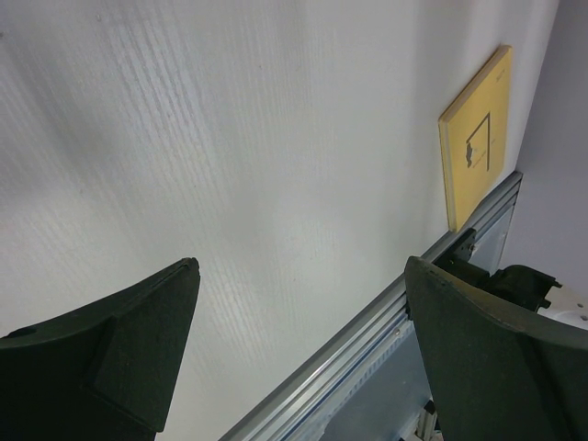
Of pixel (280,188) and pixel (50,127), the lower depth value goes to pixel (50,127).
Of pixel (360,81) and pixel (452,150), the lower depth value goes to pixel (360,81).
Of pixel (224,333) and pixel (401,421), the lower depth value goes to pixel (224,333).
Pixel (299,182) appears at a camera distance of 0.29 metres.
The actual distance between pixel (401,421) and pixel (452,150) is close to 0.63 metres.
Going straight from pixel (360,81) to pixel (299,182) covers 0.10 metres.
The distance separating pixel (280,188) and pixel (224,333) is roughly 0.13 metres.
